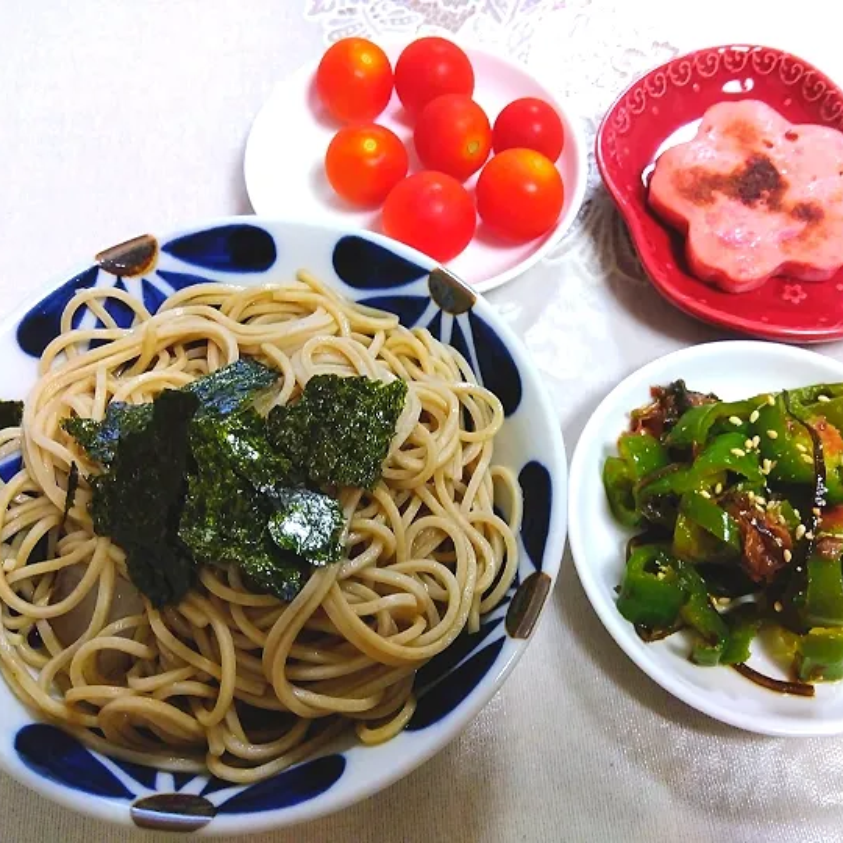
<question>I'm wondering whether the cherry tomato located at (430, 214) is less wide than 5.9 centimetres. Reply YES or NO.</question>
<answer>YES</answer>
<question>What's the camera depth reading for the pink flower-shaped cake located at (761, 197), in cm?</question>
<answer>34.0</answer>
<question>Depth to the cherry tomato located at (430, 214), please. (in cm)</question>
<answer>31.5</answer>
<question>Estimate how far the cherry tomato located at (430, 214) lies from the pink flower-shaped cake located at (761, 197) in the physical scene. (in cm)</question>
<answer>10.8</answer>
